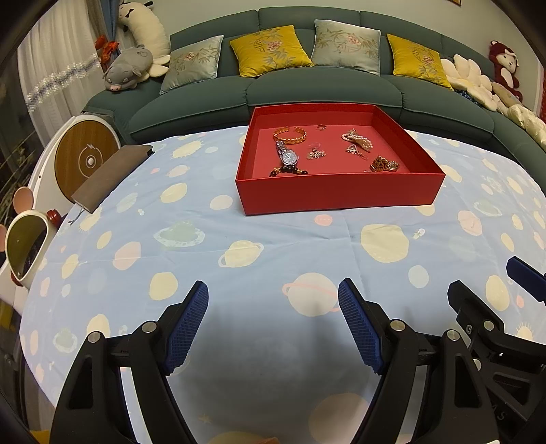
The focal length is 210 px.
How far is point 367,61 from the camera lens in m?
0.827

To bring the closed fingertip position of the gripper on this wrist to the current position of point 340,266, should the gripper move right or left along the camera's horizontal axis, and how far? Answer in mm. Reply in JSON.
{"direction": "right", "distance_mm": 61}

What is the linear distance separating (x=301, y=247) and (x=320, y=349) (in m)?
0.097

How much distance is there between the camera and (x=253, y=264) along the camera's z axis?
7.69 inches

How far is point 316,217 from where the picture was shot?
225mm

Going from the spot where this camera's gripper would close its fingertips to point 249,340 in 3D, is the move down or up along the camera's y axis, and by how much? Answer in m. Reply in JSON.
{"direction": "down", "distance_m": 0.053}

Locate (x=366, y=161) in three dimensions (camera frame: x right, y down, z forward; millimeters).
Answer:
(138, -103, 285)

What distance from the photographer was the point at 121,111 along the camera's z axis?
82.8 centimetres

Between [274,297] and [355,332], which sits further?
[274,297]

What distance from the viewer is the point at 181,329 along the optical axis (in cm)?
7.7

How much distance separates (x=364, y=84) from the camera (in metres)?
0.709

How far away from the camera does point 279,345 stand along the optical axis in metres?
0.146

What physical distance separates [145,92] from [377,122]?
1.347 meters

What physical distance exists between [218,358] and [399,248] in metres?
0.195

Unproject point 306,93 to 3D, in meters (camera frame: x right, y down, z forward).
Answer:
(0.135, -0.563, 0.739)

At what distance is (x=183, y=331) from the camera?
0.078 m

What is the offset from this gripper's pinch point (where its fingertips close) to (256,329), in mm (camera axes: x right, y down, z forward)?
(-14, 45, 25)

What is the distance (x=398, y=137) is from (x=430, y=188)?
0.126 meters

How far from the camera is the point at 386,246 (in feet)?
0.623

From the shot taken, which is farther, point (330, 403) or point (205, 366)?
point (205, 366)

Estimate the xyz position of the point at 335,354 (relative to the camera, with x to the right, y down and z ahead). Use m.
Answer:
(0.046, 0.094, 0.135)

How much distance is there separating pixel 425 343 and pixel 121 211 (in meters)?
0.387

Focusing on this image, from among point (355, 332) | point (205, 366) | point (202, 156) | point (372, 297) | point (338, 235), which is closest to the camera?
point (355, 332)

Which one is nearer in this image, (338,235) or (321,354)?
(321,354)

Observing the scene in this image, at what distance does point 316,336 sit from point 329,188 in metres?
0.138

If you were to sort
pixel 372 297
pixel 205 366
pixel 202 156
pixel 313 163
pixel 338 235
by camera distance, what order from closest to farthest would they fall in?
pixel 205 366 < pixel 372 297 < pixel 338 235 < pixel 313 163 < pixel 202 156

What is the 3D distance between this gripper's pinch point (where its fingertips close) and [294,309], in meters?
0.048
